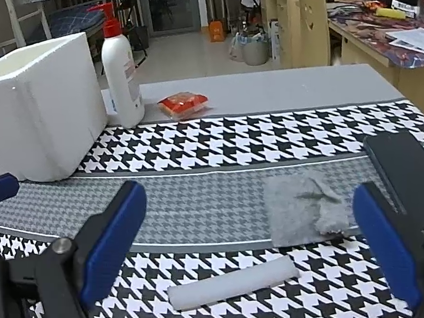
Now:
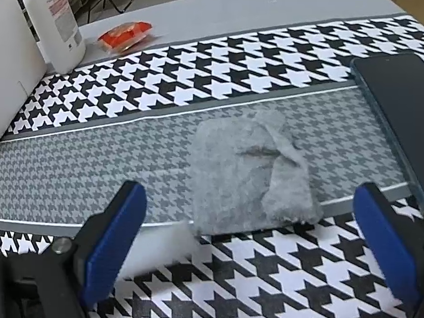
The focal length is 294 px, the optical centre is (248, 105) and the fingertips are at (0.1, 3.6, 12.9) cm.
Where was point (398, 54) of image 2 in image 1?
[397, 132]
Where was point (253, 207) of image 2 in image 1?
[309, 227]
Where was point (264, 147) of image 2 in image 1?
[313, 192]
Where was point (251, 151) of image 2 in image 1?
[304, 195]
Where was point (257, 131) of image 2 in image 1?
[308, 183]
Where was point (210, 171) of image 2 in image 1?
[280, 207]
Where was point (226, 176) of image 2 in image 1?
[291, 210]
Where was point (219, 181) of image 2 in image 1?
[287, 213]
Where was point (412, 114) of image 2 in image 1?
[405, 174]
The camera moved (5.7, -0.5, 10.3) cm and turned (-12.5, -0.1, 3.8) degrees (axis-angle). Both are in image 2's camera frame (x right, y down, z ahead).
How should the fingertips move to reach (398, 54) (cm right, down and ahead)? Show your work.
Same point in image 1: (397, 132)
Lens distortion: too large to triangulate
Estimated depth ≈ 25.0 cm
Right of the camera ≈ 14.3 cm
Down from the camera ≈ -4.9 cm
Offset = (right, down, depth) − fingertips = (14.3, -4.9, 25.0) − (0.1, 3.6, 12.9) = (14.2, -8.5, 12.1) cm
Between the fingers? no
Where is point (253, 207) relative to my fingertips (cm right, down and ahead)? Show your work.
Same point in image 1: (309, 227)
Lens distortion: too large to triangulate
Estimated depth ≈ 15.6 cm
Right of the camera ≈ 0.3 cm
Down from the camera ≈ 5.7 cm
Offset = (right, down, depth) − fingertips = (0.3, 5.7, 15.6) − (0.1, 3.6, 12.9) = (0.2, 2.1, 2.7) cm
Between the fingers? no
